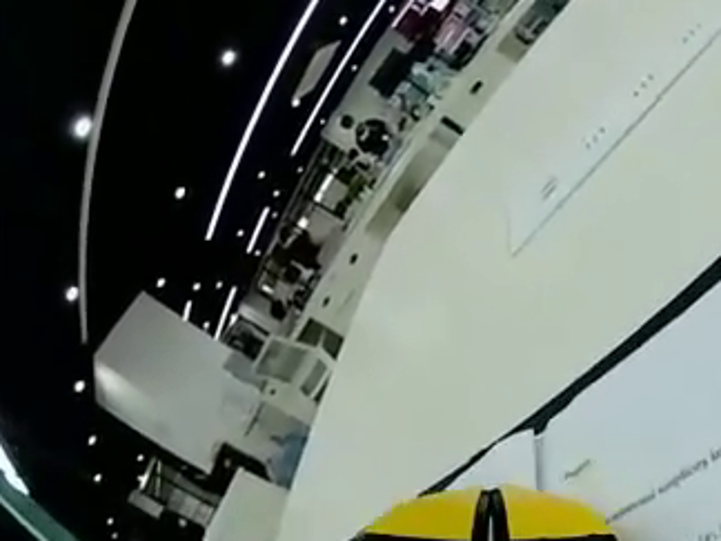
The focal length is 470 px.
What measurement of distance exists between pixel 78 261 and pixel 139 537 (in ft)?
12.118

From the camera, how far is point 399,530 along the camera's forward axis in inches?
3.26

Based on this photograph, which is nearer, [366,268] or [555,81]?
[555,81]

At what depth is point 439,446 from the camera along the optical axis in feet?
0.718

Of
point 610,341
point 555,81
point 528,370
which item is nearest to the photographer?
point 610,341

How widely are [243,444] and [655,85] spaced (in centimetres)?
430.9

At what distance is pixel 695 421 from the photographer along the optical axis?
3.07 inches

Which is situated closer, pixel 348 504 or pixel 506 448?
pixel 506 448

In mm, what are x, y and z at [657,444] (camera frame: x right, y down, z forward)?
(65, 40, 86)

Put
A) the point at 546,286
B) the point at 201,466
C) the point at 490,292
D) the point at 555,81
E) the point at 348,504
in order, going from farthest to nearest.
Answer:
the point at 201,466 → the point at 555,81 → the point at 348,504 → the point at 490,292 → the point at 546,286

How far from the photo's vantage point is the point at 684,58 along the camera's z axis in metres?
0.181

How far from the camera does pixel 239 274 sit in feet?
18.691

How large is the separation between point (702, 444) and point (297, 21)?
5290 millimetres

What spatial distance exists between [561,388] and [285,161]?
5.922m

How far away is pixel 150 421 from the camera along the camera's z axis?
407.4cm

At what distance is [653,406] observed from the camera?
93 mm

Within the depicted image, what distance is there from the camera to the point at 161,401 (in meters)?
4.033

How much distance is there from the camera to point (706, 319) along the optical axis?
0.299 feet

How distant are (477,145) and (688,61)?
0.446 metres

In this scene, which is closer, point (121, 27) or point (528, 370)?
point (528, 370)

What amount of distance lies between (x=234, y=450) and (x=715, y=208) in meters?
4.391

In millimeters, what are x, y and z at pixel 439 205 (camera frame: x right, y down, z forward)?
(104, -86, 617)

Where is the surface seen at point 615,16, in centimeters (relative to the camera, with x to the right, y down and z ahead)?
(22.1, -24.4, 34.6)
